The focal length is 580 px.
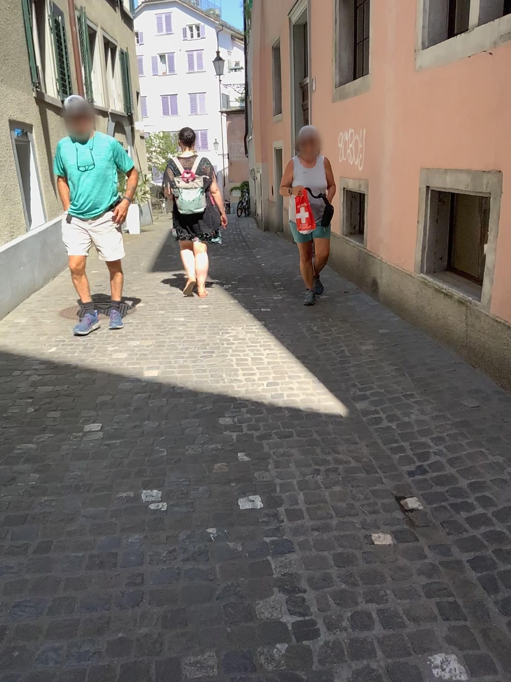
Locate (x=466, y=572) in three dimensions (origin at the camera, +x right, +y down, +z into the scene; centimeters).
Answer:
(73, 79, 198)

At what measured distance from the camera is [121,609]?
1814mm

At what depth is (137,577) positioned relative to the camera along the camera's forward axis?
1958mm

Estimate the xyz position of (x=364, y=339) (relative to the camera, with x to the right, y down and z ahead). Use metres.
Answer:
(0.82, -0.01, 4.35)

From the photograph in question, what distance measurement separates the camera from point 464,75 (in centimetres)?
346

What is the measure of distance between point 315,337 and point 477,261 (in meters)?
1.39

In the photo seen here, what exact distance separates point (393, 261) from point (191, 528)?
3143mm

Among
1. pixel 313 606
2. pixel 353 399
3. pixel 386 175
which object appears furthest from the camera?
pixel 386 175

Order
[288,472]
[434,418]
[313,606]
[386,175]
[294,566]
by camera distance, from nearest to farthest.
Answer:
[313,606], [294,566], [288,472], [434,418], [386,175]

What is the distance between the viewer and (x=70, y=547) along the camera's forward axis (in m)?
2.10

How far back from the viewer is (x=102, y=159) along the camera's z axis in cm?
453

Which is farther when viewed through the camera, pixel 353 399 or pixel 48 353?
pixel 48 353

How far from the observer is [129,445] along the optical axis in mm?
2857

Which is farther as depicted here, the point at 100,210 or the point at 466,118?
the point at 100,210

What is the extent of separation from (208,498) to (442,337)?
2285 mm

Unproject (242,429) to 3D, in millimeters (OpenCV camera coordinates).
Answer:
(-65, 463, 3042)

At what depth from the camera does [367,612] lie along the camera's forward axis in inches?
71.7

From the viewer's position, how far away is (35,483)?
2.51 m

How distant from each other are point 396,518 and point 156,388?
1793mm

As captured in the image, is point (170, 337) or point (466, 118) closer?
point (466, 118)

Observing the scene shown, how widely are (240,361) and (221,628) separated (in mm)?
2412

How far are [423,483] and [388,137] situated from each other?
3180mm

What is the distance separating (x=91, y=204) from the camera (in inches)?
179
